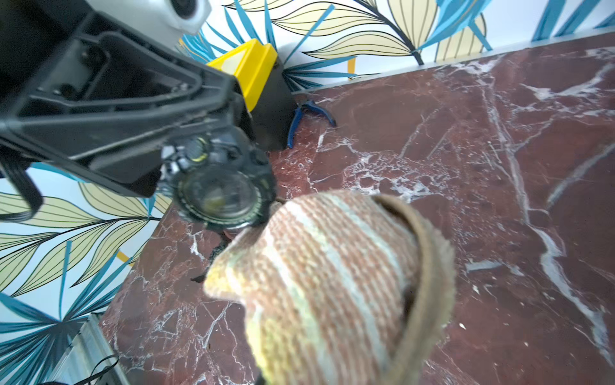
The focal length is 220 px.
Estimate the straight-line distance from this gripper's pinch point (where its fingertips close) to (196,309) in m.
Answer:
0.421

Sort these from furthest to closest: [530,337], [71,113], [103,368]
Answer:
1. [103,368]
2. [530,337]
3. [71,113]

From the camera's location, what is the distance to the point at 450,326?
0.236 m

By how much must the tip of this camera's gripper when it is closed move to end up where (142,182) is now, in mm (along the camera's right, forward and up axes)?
(-97, 35, 55)

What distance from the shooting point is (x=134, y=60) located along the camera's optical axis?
0.109 m

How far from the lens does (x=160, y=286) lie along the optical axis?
50.7 centimetres

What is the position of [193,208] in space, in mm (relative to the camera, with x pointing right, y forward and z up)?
(-52, 105, -9)

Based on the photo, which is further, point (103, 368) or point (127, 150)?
point (103, 368)

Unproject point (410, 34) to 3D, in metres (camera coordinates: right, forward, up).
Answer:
(0.215, 0.428, 0.286)

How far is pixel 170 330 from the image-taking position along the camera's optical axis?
16.87 inches

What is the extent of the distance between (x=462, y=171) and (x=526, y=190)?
0.223 ft

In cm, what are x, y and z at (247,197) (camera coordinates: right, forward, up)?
(-2.6, 10.5, -0.4)

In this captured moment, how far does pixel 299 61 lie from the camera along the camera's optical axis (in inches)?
22.49

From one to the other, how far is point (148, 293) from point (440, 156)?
66.9 centimetres

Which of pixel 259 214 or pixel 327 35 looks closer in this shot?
pixel 259 214

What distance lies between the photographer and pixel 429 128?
362 mm

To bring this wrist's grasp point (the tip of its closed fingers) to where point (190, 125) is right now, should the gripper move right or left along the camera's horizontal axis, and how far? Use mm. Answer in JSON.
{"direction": "left", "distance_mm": 50}

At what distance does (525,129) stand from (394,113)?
7.29 inches

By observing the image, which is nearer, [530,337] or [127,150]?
[127,150]

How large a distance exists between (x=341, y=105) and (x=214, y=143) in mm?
457

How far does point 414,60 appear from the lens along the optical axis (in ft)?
1.521

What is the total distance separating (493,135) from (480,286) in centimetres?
19.9

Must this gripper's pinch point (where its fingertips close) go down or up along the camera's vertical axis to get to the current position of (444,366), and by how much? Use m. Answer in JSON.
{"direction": "down", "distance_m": 0.121}

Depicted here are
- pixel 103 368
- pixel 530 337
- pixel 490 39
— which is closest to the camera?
pixel 530 337

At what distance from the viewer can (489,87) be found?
0.345m

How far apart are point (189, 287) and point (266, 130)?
352mm

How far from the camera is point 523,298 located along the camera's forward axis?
0.220 metres
